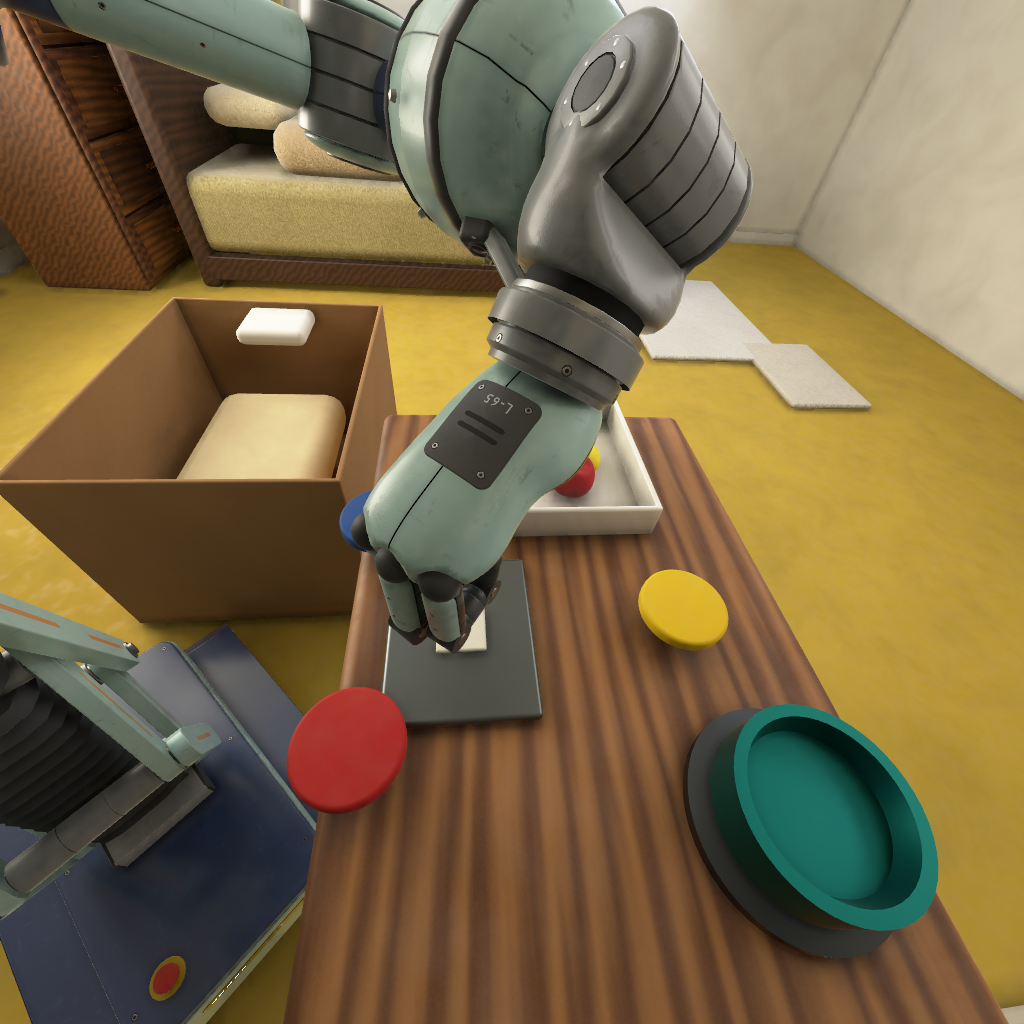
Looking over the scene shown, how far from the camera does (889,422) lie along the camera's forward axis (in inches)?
89.21

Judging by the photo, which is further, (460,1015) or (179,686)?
(179,686)

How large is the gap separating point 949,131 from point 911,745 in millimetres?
3931

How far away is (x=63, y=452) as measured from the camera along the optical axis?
1005 millimetres

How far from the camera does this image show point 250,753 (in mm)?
889

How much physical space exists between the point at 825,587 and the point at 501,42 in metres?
1.786

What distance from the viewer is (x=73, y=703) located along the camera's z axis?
54.1 cm

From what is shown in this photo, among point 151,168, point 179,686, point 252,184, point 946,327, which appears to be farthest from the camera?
point 946,327

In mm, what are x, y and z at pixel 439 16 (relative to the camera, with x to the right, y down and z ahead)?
(-31, -209, 189)

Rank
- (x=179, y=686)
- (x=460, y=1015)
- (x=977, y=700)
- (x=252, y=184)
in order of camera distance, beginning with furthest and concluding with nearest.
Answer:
(x=252, y=184)
(x=977, y=700)
(x=179, y=686)
(x=460, y=1015)

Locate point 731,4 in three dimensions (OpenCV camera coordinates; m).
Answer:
(1.501, -3.471, 3.054)

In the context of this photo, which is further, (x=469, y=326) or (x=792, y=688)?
(x=469, y=326)

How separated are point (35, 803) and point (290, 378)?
4.569 ft

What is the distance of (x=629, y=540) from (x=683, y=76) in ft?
1.584

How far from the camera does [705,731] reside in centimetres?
41.0

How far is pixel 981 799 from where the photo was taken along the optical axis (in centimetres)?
111.8

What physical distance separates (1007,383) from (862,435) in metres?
1.314

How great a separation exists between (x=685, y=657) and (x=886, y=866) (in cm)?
20.1

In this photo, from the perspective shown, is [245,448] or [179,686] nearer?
[179,686]

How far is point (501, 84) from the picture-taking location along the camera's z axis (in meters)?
0.179

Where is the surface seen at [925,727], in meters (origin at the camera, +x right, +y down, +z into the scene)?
(1.138, 0.593, 1.229)

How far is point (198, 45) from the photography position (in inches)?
11.04

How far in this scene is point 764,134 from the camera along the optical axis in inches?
141.74
